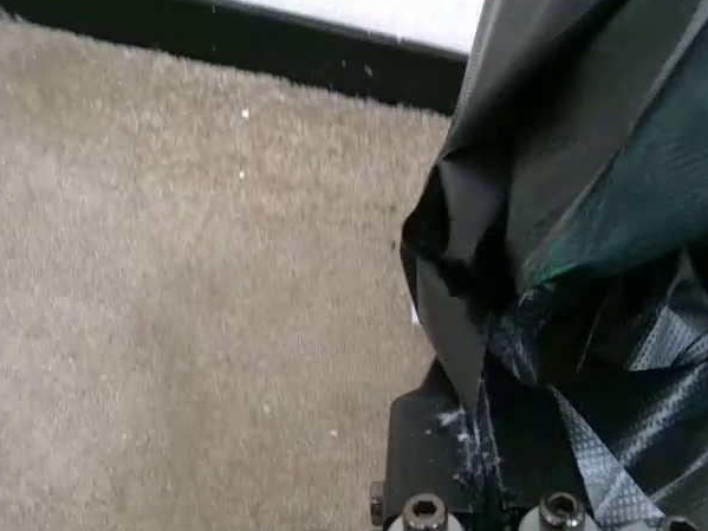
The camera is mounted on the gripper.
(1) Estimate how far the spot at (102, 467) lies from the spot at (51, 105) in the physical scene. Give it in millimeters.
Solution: Around 274 millimeters.
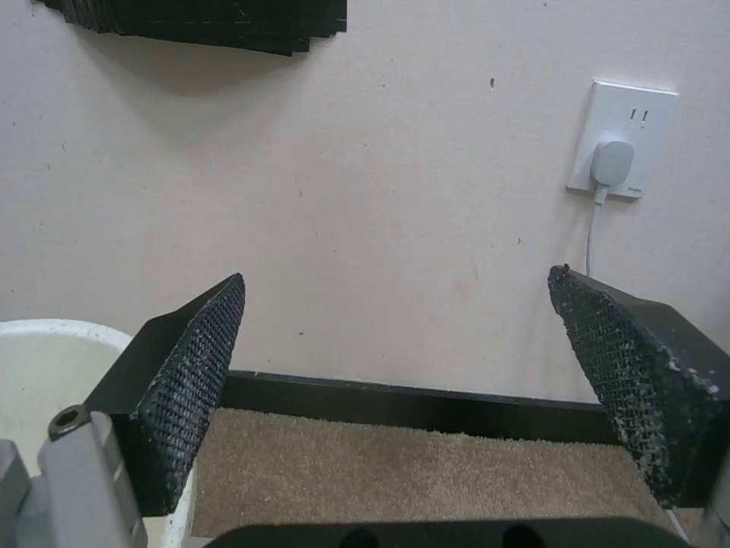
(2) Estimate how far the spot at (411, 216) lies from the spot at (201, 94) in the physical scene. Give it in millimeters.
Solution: Around 263 millimeters.
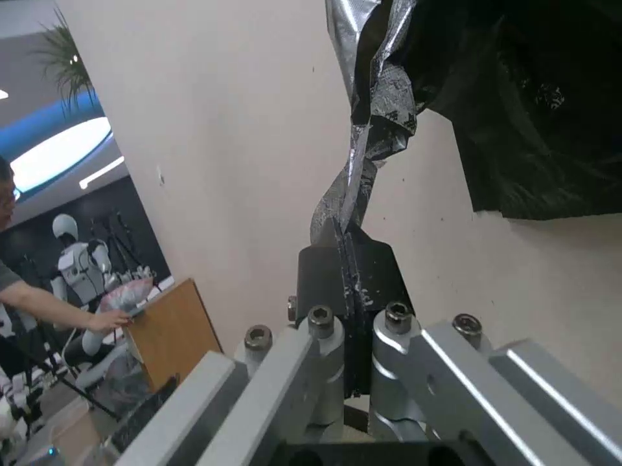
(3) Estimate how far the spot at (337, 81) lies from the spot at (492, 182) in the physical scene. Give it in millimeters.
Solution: Around 276 millimeters.
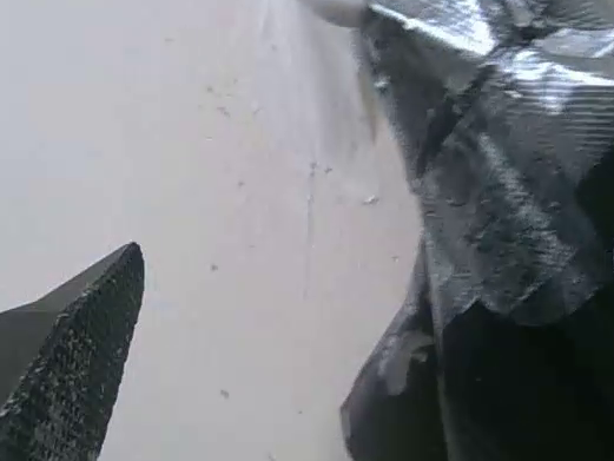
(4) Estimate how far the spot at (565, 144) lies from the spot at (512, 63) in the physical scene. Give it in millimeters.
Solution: Around 18 millimeters.
